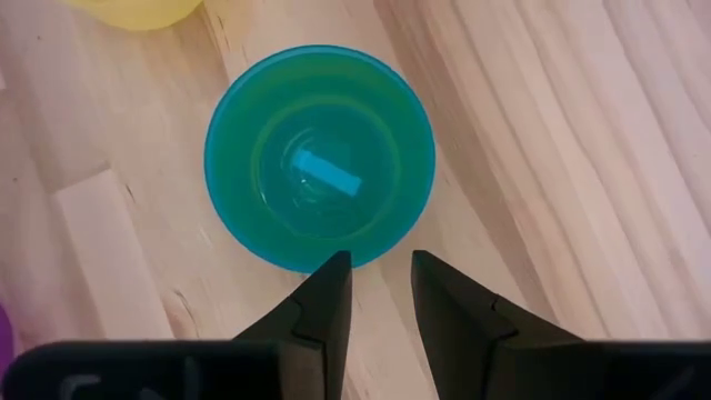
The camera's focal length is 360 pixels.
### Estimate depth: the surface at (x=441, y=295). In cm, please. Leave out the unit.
8.1

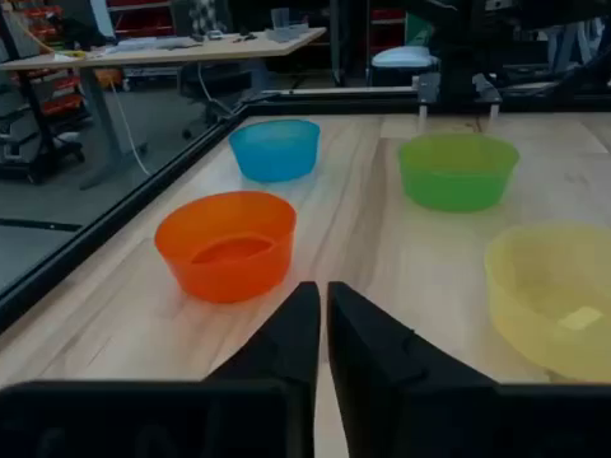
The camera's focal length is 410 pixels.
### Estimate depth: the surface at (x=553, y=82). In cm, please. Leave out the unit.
70.3

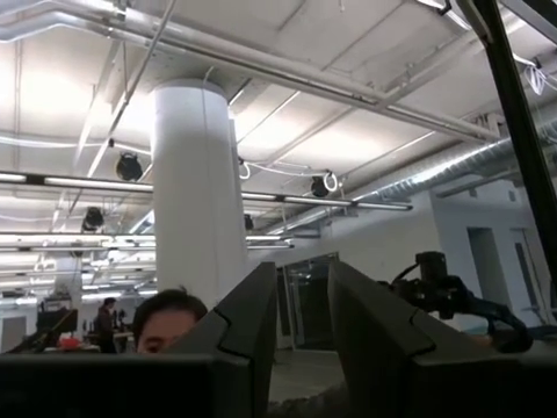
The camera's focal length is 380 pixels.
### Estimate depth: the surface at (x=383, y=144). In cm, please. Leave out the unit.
462.2

